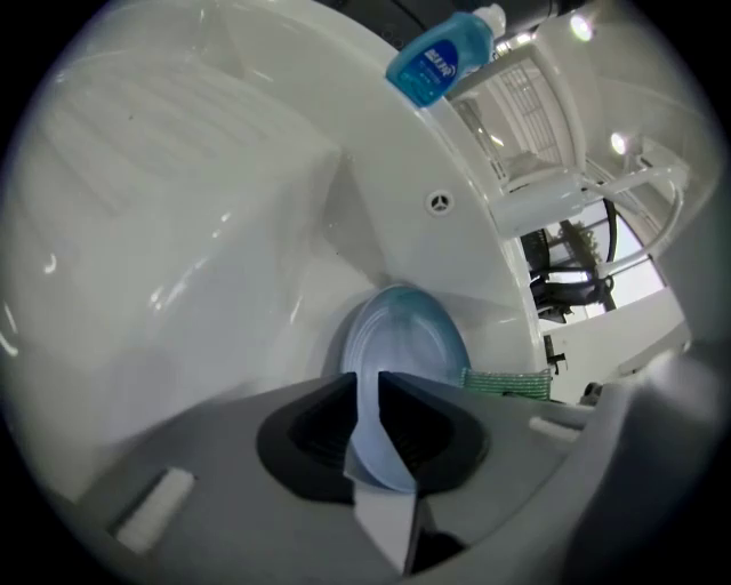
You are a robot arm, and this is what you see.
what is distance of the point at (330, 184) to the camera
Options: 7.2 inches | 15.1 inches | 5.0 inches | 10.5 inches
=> 5.0 inches
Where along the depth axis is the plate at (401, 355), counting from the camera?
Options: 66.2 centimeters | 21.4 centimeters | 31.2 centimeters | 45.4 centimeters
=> 21.4 centimeters
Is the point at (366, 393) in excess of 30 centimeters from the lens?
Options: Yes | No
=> No
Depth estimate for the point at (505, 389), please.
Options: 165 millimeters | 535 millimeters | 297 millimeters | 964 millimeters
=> 165 millimeters
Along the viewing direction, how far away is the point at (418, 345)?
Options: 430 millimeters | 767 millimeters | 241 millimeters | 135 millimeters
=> 241 millimeters
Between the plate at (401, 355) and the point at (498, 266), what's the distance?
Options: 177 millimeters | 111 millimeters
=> 177 millimeters
